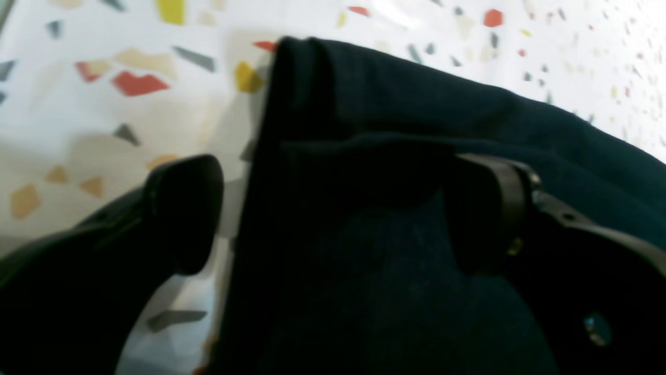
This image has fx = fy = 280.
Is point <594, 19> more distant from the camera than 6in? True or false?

true

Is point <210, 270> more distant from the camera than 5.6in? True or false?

false

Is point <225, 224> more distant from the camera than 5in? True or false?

false

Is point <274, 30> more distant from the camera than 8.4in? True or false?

false

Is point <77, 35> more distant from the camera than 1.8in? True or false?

true

